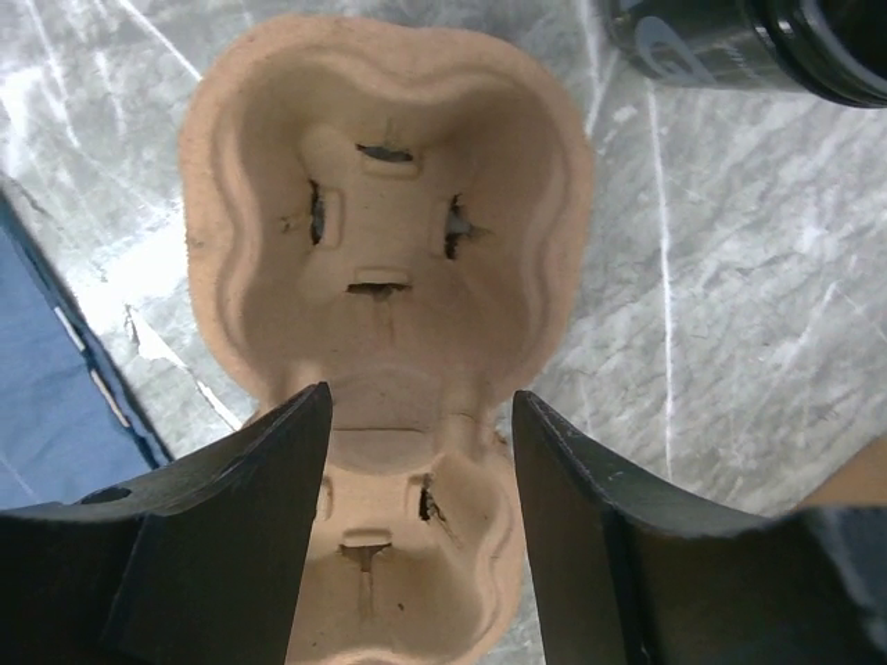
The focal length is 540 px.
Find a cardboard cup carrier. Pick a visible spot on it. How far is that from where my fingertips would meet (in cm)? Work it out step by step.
Where the fingertips would meet: pixel (420, 400), depth ≈ 14.9 cm
Cardboard cup carrier: pixel (381, 180), depth ≈ 17.6 cm
Ahead = object depth - fingertip depth = 17.6 - 14.9 = 2.7 cm
Right of the fingertips ≈ -1.4 cm
Down from the fingertips ≈ -6.8 cm
Straight-line distance = √(ahead² + right² + down²) = √(2.7² + (-1.4)² + (-6.8)²) = 7.4 cm
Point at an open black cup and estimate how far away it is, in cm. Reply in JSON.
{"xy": [735, 35], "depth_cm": 12.7}
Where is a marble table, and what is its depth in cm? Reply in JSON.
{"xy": [721, 347], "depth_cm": 25.1}
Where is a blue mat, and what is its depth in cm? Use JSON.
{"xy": [56, 402], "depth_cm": 20.5}
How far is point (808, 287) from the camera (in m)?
0.249
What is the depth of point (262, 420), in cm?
11.6
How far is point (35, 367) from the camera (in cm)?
20.0
